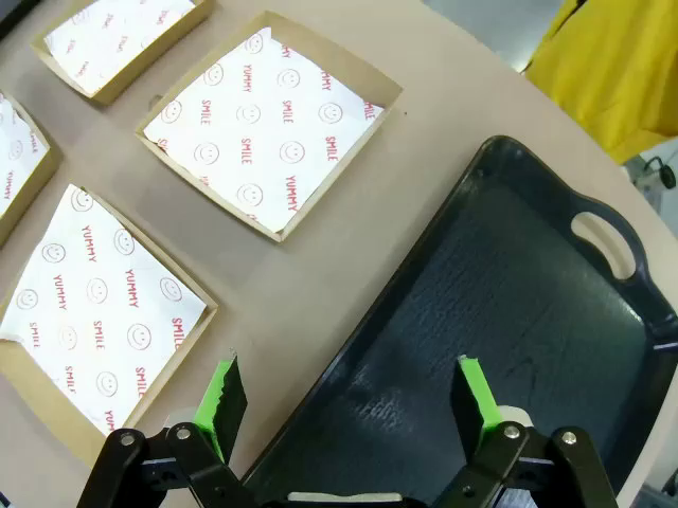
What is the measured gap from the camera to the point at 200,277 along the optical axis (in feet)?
0.806

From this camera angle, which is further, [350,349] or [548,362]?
[548,362]

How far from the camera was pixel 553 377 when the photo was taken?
26.2 centimetres

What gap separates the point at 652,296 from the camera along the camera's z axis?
0.897 ft

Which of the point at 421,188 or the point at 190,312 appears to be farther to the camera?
the point at 421,188

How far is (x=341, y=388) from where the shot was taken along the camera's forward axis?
0.238 metres

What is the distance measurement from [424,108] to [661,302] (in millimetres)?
287

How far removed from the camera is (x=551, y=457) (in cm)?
8.2

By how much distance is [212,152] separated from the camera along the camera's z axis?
10.02 inches

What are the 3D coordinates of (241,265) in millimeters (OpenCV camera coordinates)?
(-66, 2, 250)

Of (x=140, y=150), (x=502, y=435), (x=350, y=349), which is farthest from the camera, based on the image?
(x=140, y=150)

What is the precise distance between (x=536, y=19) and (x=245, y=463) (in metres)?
1.570

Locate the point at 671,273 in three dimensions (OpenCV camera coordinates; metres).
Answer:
(0.359, 0.013, 0.305)

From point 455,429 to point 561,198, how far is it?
0.197 meters

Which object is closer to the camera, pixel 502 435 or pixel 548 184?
pixel 502 435

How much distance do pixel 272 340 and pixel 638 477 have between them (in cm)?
39.3

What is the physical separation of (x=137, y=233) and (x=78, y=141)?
10.8cm

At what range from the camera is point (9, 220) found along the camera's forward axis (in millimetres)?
215

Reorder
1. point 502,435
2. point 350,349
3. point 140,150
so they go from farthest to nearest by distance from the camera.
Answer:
point 140,150 → point 350,349 → point 502,435

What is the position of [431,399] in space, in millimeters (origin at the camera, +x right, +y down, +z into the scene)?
(62, 94, 246)

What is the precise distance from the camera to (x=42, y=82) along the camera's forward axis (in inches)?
9.83

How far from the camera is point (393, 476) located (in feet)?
0.766

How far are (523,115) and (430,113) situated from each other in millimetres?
95
